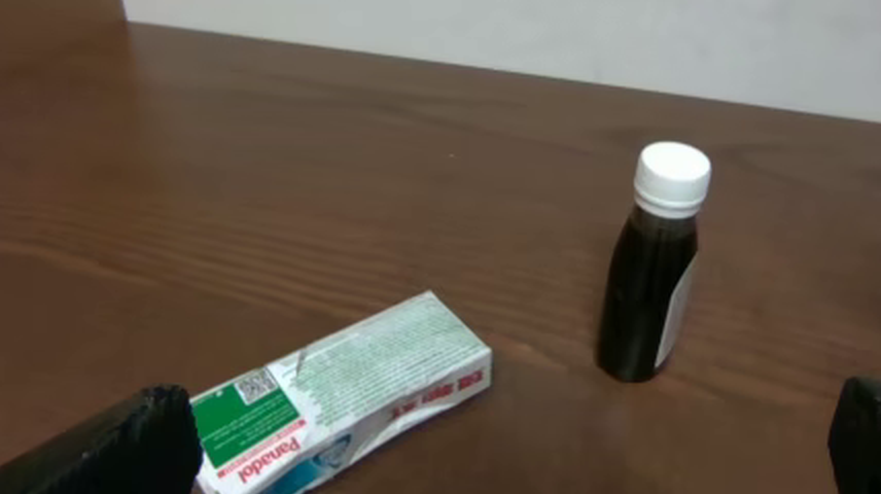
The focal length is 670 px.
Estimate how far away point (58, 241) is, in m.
0.390
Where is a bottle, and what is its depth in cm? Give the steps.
Position in the image: (647, 291)
Opposite edges: (614, 254), (693, 270)
Apparent size = √((693 − 614)² + (270 − 254)²) = 81 px
Real size ≈ 3.4 cm
Depth = focal length × real size / apparent size = 670 × 3.4 / 81 = 28.1 cm
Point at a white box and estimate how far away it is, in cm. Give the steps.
Position in the image: (299, 416)
Opposite edges: (304, 349), (366, 454)
Apparent size = √((366 − 304)² + (454 − 349)²) = 122 px
Real size ≈ 5.0 cm
Depth = focal length × real size / apparent size = 670 × 5.0 / 122 = 27.5 cm
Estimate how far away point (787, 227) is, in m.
0.436
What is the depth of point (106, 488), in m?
0.076
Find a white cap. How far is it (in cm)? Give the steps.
Position in the image: (674, 163)
Opposite edges: (635, 180), (709, 180)
Apparent size = 709 − 635 = 74 px
Real size ≈ 2.9 cm
Depth = focal length × real size / apparent size = 670 × 2.9 / 74 = 26.3 cm
